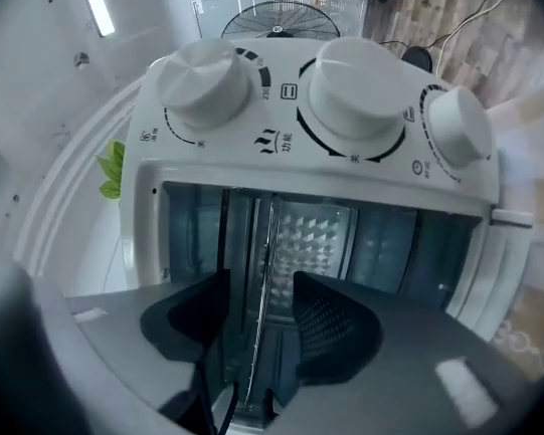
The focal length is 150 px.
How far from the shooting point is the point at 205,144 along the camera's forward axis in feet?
0.194

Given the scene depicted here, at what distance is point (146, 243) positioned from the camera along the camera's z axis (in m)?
0.071

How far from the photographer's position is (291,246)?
304mm

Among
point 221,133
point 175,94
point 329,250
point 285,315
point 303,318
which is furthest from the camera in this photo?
point 285,315

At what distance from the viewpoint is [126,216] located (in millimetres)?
65

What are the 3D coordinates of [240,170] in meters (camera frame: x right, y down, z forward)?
(-0.013, -0.019, 0.059)

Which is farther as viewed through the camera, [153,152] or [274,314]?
[274,314]

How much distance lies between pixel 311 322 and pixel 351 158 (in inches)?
3.62

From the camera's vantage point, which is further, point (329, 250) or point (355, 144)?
point (329, 250)

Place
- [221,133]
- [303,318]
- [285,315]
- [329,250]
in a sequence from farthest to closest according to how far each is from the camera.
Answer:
[285,315], [329,250], [303,318], [221,133]

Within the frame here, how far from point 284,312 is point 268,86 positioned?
1.321 ft

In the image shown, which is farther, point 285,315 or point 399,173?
point 285,315

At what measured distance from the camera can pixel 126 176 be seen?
68 mm

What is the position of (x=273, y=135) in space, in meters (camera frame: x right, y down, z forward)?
(0.001, -0.037, 0.063)

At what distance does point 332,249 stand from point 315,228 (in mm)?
54

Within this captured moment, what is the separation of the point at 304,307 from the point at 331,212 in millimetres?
220

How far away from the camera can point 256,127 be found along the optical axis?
0.062m

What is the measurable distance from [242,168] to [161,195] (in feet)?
0.222

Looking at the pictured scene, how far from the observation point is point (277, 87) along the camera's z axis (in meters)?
0.060

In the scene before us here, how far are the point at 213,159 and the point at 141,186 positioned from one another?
0.149ft

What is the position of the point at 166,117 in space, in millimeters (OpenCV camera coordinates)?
(-54, -51, 58)

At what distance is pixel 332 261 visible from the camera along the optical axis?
0.953 feet

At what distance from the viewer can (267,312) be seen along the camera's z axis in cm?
33.8
